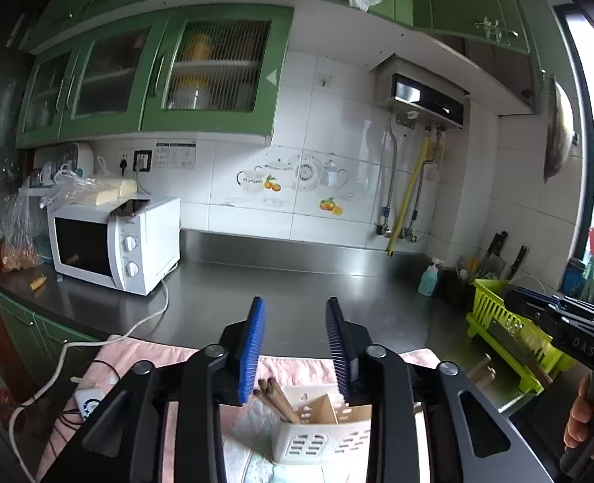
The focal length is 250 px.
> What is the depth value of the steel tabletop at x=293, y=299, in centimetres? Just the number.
78
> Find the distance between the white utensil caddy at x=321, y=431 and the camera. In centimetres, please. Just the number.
21
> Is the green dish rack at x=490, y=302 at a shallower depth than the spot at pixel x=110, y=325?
no
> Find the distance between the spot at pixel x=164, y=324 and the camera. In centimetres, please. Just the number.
52
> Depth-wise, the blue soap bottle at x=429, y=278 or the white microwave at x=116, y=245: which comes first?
white microwave
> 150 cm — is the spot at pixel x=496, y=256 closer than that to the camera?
yes
